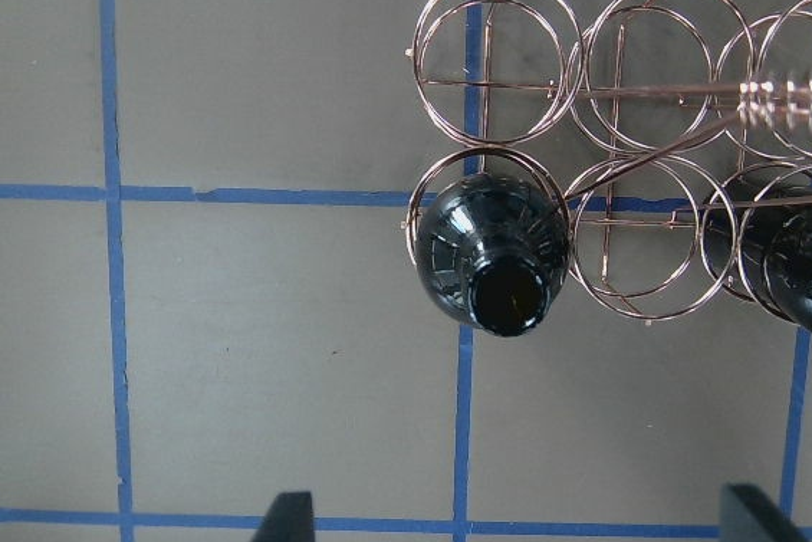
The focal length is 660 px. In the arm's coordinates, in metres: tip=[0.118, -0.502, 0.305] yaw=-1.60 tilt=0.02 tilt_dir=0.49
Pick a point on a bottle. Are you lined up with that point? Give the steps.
Bottle: pixel (506, 252)
Where the gripper would land: (485, 304)
Offset right in the image ~ 0.001 m
Offset up in the image ~ 0.056 m
Image right, in the arm's axes = (cos(yaw), sin(yaw)) = (cos(-1.60), sin(-1.60)) = (-0.029, -1.000)
Image up, in the arm's axes = (-sin(yaw), cos(yaw)) = (1.000, -0.029)
Move = offset right * image right + offset up * image up = 0.001 * (-0.029, -1.000) + 0.056 * (1.000, -0.029) = (0.056, -0.003) m
Goal = tip + move = (0.118, -0.502) + (0.056, -0.003) = (0.174, -0.505) m
Distance to move = sqrt(0.056**2 + (-0.003)**2) = 0.056 m
Lined up (within 0.02 m)? 0.056 >= 0.02, so no
